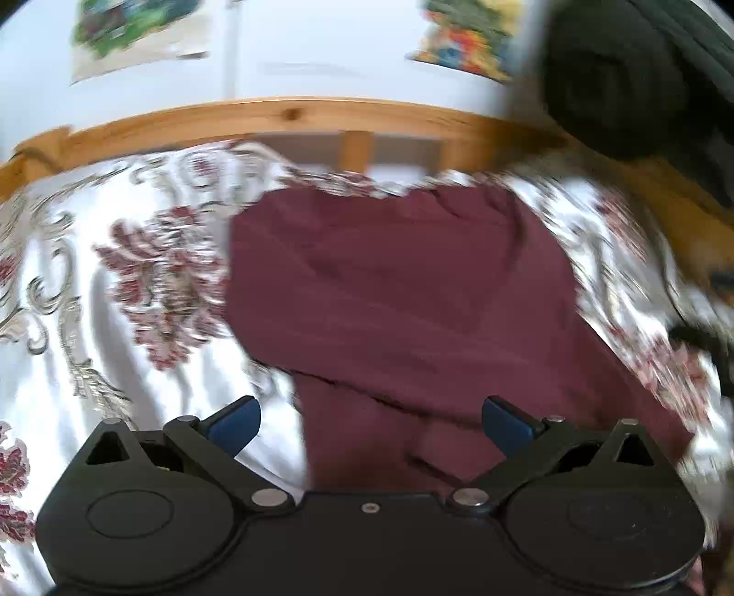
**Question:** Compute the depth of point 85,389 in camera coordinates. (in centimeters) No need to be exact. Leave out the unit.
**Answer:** 18

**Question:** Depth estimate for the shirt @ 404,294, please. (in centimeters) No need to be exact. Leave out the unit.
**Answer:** 37

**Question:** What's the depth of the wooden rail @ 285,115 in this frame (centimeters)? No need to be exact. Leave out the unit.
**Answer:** 45

